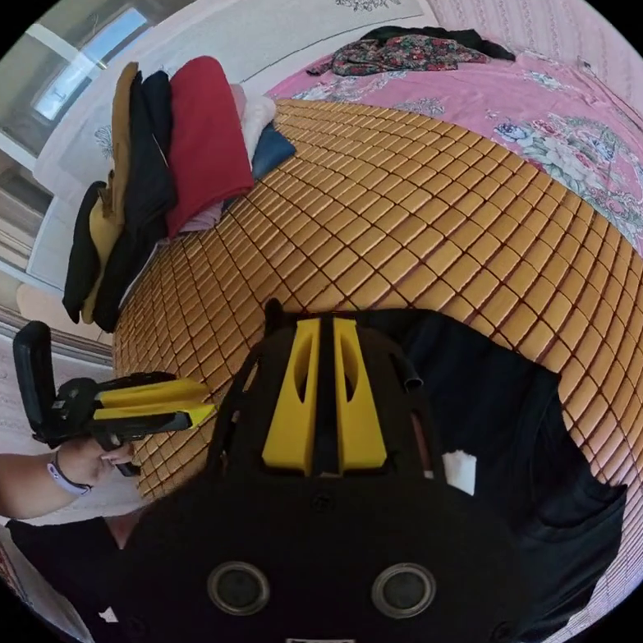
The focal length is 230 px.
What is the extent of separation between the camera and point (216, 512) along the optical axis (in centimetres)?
4.0

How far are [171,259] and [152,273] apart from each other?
78 mm

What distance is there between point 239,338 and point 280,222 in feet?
0.53

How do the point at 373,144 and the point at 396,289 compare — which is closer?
the point at 396,289

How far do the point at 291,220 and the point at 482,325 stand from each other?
0.823 feet

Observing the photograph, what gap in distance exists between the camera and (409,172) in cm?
23.8

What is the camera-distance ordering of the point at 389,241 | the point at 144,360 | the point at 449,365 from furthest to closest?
the point at 144,360 > the point at 389,241 > the point at 449,365

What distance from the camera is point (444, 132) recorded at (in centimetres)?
24.0

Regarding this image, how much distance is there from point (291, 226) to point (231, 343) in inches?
6.44

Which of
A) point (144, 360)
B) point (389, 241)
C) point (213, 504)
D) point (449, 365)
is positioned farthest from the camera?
point (144, 360)

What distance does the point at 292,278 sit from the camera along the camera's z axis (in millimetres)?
254

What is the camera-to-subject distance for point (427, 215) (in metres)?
0.21

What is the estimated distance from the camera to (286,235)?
27.8 cm

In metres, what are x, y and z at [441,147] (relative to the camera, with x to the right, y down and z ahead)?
(0.161, -0.234, 0.233)

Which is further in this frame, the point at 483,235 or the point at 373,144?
the point at 373,144

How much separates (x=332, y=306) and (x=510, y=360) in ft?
0.55

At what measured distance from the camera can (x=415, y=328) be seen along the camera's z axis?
181mm

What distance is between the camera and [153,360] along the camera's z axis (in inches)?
12.68

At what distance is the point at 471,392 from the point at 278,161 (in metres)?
0.42

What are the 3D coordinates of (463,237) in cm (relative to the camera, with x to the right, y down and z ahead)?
(13.9, -8.2, 19.3)

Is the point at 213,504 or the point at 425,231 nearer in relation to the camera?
the point at 213,504

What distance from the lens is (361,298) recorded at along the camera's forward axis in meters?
0.21

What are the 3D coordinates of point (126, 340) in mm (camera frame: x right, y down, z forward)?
(-417, 41, 392)
